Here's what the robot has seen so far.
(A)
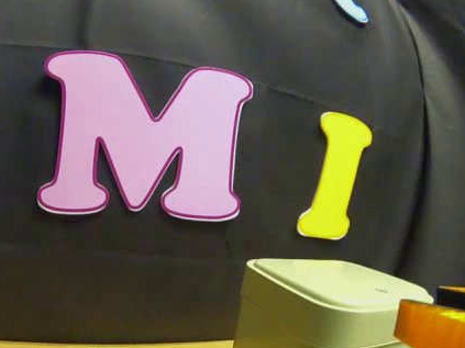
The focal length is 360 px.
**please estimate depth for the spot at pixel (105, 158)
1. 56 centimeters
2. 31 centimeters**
1.

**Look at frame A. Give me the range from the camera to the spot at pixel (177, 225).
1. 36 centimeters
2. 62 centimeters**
2.

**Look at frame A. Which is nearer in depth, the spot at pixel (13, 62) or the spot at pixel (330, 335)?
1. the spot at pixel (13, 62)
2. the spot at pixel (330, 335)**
2.

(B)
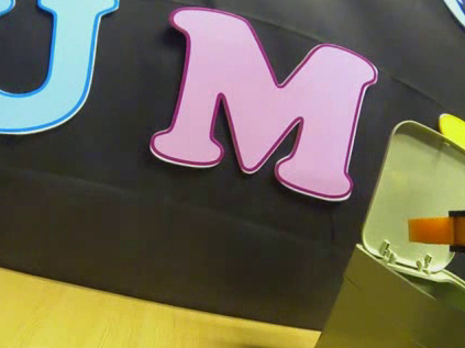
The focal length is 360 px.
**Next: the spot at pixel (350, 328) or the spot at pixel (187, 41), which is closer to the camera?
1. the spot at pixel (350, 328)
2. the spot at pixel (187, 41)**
1.

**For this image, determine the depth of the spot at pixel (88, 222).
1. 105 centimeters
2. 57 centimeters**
2.

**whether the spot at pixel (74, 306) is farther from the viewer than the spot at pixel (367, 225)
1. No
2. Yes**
2.

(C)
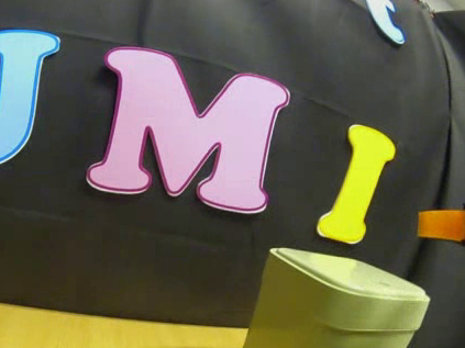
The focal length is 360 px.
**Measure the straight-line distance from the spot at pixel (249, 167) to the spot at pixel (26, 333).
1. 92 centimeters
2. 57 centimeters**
2.

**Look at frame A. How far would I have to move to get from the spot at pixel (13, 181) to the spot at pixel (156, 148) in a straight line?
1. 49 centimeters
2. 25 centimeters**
2.

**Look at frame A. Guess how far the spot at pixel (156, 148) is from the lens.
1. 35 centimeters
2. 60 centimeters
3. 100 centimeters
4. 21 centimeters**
2.

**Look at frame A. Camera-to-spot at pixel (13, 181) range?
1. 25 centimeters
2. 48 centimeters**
2.

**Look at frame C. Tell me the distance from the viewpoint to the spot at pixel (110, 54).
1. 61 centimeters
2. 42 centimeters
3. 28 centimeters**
1.

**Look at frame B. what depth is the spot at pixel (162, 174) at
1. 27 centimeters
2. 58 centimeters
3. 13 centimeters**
2.

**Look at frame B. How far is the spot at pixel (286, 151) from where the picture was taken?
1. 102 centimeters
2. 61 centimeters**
2.

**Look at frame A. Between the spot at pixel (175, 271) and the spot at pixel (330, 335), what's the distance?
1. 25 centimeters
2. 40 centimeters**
2.

